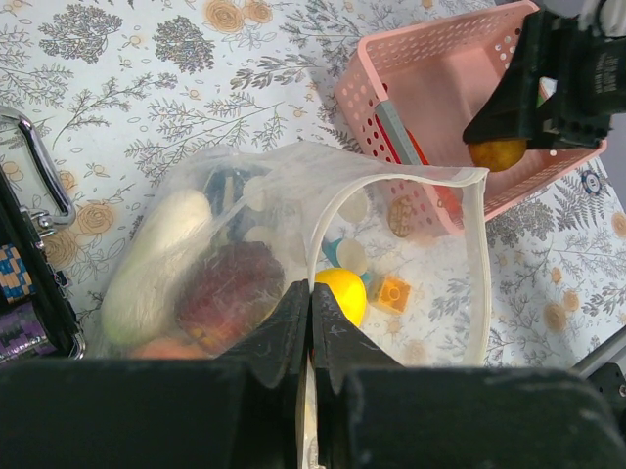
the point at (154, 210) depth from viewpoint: 34.1 cm
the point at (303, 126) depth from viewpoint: 45.0 cm
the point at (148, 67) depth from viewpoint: 39.8 cm
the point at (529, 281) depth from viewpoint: 52.5 cm
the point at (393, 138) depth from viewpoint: 39.4 cm
